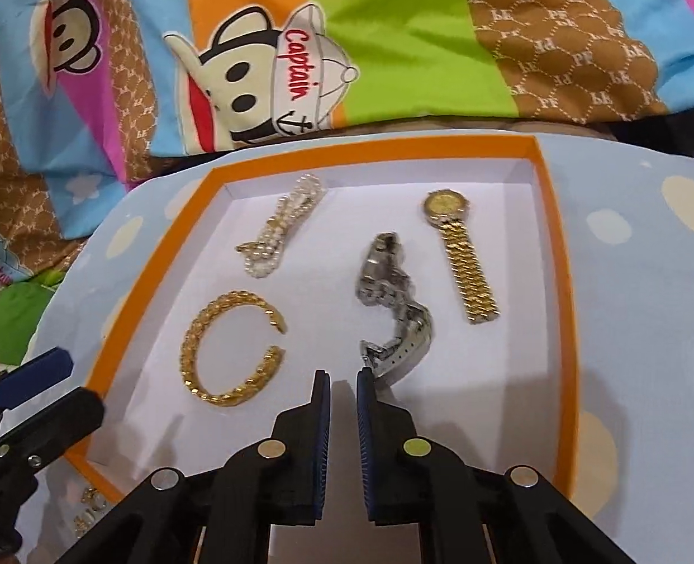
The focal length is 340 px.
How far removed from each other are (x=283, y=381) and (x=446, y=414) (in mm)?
69

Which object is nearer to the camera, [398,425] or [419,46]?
[398,425]

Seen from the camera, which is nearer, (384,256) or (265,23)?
(384,256)

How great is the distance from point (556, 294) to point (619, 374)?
0.136ft

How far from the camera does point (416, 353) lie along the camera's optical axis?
12.7 centimetres

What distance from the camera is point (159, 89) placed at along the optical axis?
34.9 centimetres

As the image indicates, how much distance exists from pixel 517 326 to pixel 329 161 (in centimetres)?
13.7

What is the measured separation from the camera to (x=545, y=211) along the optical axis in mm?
131

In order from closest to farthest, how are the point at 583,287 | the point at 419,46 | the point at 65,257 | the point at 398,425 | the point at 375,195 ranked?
the point at 398,425 → the point at 583,287 → the point at 375,195 → the point at 419,46 → the point at 65,257

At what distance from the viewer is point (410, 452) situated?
7.4cm

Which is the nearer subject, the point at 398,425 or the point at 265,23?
the point at 398,425

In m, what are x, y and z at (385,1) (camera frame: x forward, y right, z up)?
(0.239, 0.036, 0.256)

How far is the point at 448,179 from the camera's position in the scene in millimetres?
180

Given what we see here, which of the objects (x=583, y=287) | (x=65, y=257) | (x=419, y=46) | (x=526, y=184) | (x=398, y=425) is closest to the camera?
(x=398, y=425)

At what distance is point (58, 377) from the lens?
139 mm

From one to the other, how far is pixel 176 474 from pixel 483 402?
0.101 metres

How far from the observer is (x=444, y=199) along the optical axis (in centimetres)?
16.9

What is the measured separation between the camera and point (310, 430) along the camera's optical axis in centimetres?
8.4

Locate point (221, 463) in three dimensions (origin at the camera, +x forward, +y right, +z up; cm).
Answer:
(12.7, -5.4, -7.7)

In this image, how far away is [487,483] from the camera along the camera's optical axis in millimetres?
65

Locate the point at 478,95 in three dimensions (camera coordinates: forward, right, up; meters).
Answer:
(0.250, 0.111, 0.159)

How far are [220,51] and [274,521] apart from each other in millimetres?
383

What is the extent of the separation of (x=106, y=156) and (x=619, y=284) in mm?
638
